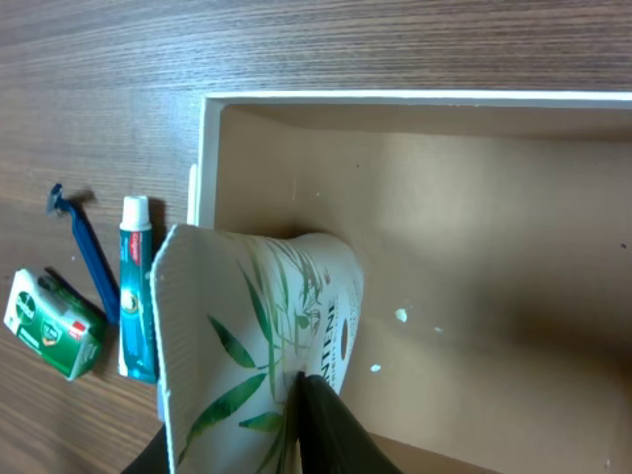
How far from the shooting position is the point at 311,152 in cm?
25.5

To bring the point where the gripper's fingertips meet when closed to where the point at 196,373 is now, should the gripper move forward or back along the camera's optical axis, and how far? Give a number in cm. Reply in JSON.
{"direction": "back", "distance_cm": 3.1}

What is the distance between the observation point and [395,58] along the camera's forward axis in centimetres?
23.8

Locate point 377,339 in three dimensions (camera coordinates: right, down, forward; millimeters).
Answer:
(36, 61, 259)

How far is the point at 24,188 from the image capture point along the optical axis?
1.142 feet

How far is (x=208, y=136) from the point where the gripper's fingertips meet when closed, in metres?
0.11

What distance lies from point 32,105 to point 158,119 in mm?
136

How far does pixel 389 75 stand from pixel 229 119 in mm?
107

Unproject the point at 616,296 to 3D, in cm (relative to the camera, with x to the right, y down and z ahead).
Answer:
(14.2, 2.8, 21.8)

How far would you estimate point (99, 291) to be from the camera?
1.051ft

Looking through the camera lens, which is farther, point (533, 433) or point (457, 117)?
point (533, 433)

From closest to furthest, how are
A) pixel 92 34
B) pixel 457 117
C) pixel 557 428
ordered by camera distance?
pixel 457 117 < pixel 557 428 < pixel 92 34

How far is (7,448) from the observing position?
1.313 ft

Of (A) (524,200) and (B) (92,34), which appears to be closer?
(A) (524,200)

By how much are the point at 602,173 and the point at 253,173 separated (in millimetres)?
164

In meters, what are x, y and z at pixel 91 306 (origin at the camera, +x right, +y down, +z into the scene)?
(-0.185, 0.057, 0.334)

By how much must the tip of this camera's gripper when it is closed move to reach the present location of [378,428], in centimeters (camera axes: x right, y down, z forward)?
(4.8, 8.2, 17.0)

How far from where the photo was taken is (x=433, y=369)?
0.25 m

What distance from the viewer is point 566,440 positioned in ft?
0.76

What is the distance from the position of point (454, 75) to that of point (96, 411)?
0.37 meters

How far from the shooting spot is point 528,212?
0.23 metres

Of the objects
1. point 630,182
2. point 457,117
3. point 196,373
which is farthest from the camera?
point 630,182

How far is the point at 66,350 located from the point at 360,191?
0.840 feet

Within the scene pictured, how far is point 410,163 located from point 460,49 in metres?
0.06

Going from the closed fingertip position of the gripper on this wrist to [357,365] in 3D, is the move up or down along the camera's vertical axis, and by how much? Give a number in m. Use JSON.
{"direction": "down", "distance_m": 0.044}

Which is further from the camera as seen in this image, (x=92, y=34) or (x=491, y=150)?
(x=92, y=34)

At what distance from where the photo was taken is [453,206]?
0.776 feet
